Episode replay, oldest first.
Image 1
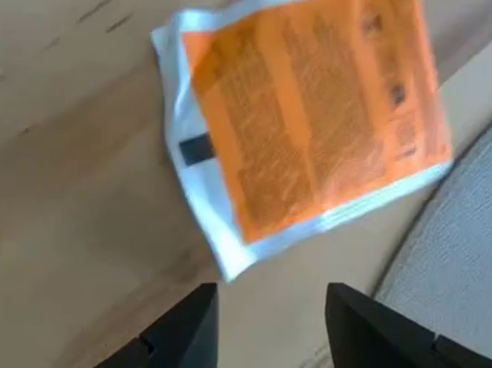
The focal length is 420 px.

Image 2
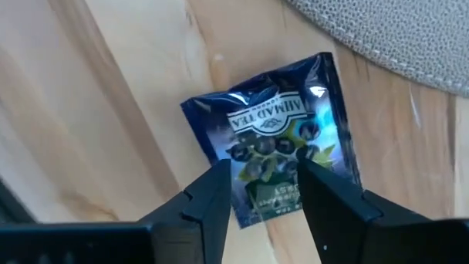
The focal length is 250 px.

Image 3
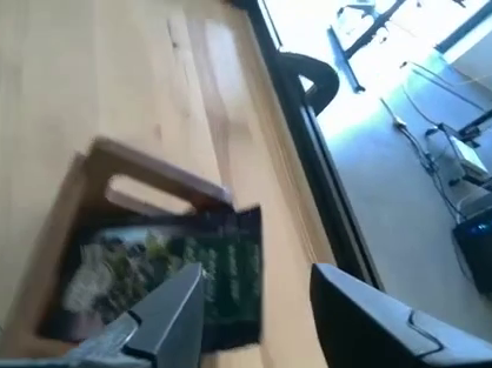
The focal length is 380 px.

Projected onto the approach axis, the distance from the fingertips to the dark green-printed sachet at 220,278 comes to 44 millimetres.
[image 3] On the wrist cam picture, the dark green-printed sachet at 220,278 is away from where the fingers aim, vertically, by 26 millimetres down.
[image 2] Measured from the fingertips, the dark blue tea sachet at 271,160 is 4 millimetres away.
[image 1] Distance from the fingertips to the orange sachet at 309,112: 50 millimetres.
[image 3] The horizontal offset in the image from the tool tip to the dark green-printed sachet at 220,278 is 13 millimetres left.
